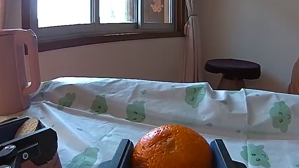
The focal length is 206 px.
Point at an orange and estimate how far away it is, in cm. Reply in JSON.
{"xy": [172, 164], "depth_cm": 9.5}
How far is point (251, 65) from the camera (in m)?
2.01
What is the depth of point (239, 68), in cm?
191.5
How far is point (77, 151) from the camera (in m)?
0.29
